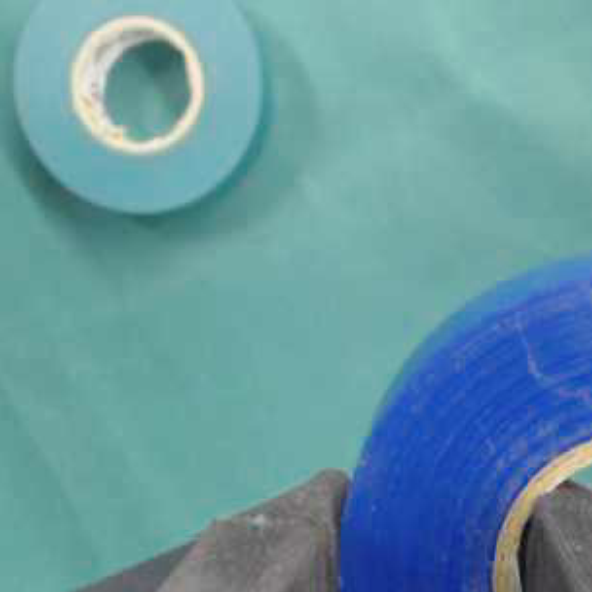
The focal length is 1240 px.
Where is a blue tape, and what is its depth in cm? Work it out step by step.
Position in the image: (137, 184)
Edge pixels: (18, 107), (261, 107)
Size in pixels = 261 - 18 = 243 px
Physical size ≈ 7.2 cm
Distance from the camera = focal length · physical size / size in pixels = 1240 · 7.2 / 243 = 36.7 cm
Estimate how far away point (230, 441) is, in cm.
38.4
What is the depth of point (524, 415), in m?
0.14
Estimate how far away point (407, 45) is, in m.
0.37
